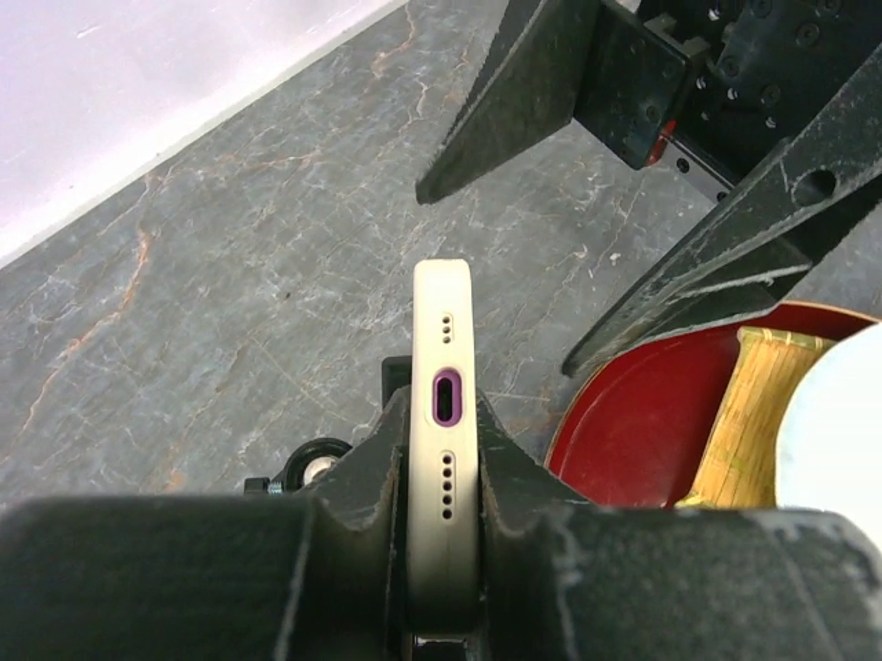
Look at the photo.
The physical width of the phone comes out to 0.5 in.
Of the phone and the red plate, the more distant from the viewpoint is the red plate.
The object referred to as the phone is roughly 2.7 in long.
